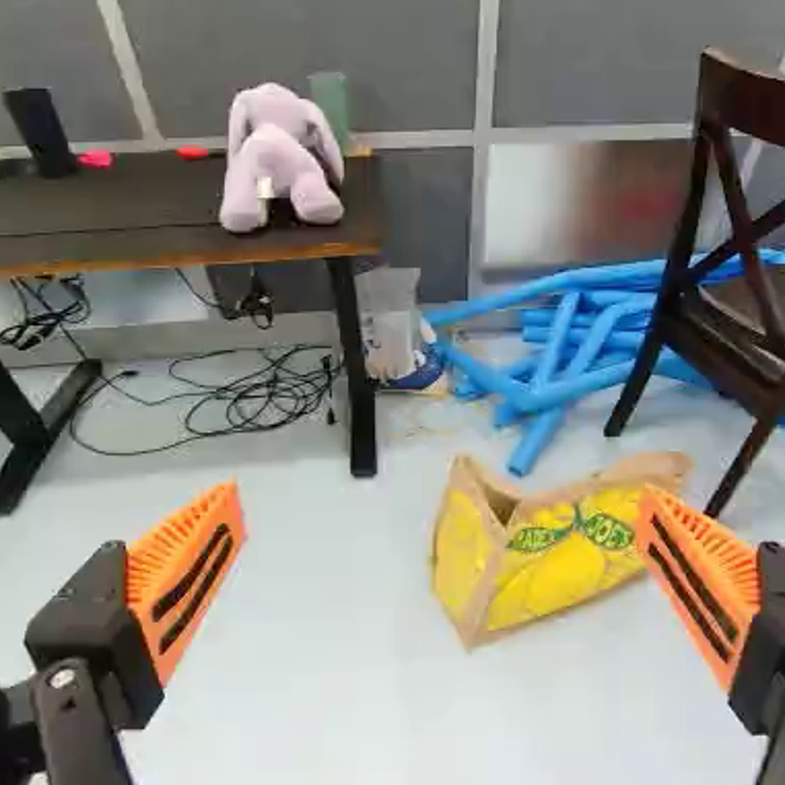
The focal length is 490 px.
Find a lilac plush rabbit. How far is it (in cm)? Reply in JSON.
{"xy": [275, 159], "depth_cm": 82.6}
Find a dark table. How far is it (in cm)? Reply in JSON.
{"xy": [75, 221], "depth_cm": 91.1}
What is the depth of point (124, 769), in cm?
8.9
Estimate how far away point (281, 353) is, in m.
1.674
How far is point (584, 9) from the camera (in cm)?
117.2
